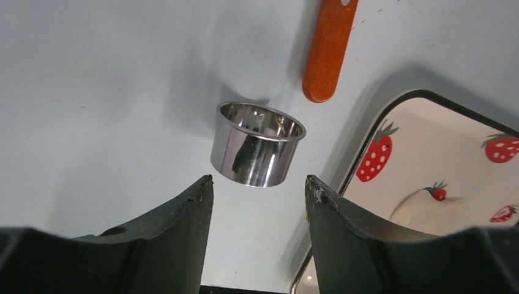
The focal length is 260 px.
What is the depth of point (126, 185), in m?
0.19
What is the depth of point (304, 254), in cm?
27.6
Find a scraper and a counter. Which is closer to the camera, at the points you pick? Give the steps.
Scraper: pixel (327, 52), depth ≈ 18.4 cm
Counter: pixel (92, 92), depth ≈ 16.2 cm
Compare the depths: 16.2 < 18.4
Answer: counter
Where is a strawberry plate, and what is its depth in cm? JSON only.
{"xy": [428, 141], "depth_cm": 27.3}
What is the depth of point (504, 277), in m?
0.03
